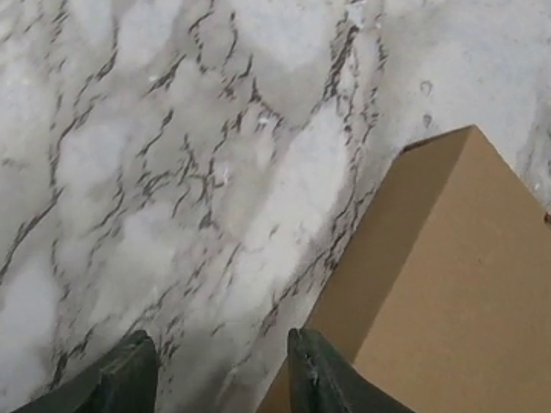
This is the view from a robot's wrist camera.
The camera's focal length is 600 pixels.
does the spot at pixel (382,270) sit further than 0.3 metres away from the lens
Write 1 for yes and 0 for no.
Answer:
0
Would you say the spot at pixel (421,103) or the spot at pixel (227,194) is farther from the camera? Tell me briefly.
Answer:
My answer is the spot at pixel (421,103).
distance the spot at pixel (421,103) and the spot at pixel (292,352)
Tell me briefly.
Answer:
It comes to 0.116 metres.
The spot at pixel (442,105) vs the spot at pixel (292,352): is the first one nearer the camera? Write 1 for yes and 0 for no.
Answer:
0
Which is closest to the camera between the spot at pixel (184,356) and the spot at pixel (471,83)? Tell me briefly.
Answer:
The spot at pixel (184,356) sits closer.
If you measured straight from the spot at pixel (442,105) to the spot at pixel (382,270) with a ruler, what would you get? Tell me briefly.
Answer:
It comes to 0.089 metres.
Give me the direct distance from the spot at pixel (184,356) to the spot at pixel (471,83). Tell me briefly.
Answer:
I get 0.154 metres.
